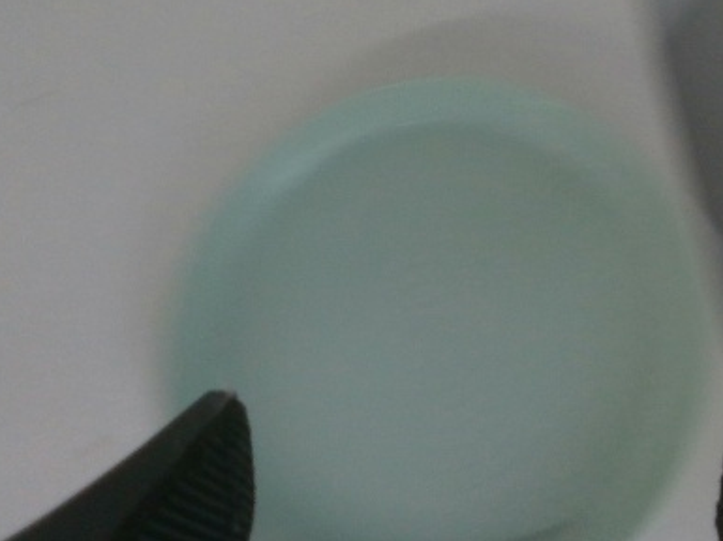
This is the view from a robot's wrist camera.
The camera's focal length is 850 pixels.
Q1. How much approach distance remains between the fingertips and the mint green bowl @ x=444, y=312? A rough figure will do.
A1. Roughly 18 centimetres.

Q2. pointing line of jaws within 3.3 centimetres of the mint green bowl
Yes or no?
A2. no

